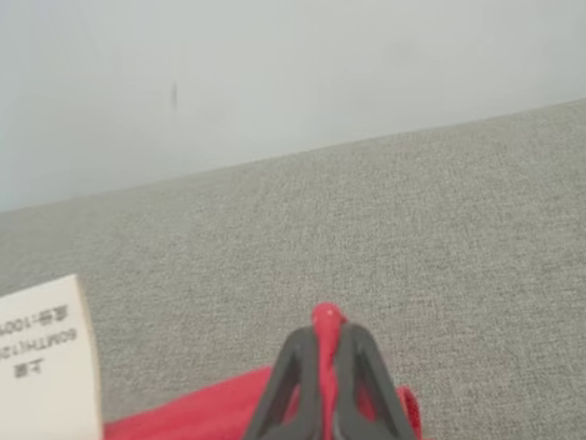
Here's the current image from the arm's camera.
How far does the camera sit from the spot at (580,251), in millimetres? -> It's about 207 mm away.
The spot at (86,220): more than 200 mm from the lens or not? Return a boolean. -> true
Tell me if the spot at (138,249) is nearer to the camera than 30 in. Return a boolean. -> true
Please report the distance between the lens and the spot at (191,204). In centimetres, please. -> Estimated at 33.4 cm.
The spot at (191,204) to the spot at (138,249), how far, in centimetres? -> roughly 4.9 cm
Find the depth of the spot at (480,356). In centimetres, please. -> The spot at (480,356) sits about 17.7 cm away.
